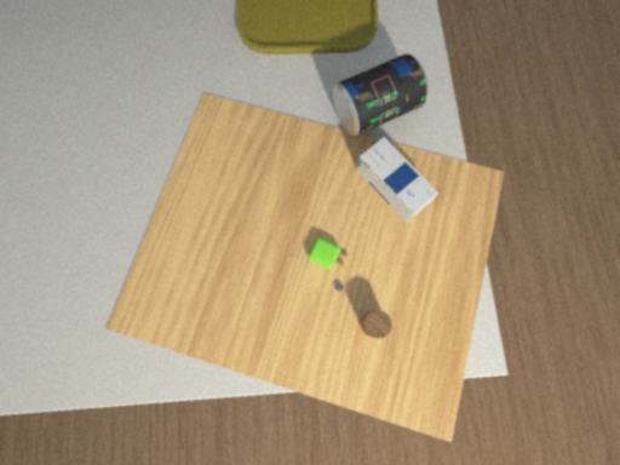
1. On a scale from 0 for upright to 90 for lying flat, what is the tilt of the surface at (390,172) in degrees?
90
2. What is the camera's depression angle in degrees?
76
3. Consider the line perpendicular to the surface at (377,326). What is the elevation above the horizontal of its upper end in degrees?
90
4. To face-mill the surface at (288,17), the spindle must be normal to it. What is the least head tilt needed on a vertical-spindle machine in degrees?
0
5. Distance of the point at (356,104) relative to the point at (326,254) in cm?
19.4
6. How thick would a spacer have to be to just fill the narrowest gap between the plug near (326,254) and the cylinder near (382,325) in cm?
6.1
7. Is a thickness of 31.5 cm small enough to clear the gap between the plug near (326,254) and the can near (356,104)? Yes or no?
no
